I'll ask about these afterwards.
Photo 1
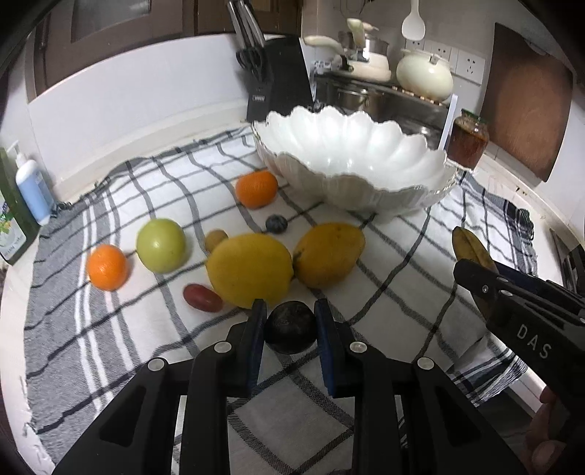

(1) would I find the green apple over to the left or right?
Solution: left
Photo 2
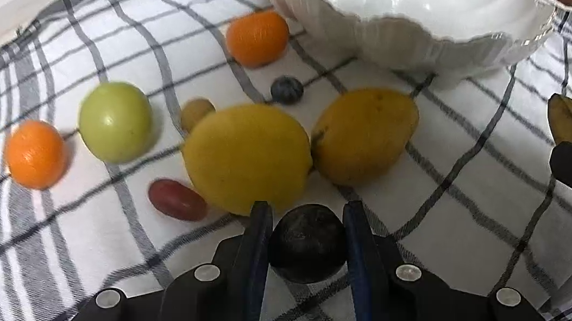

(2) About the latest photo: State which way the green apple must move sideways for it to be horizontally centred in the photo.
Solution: right
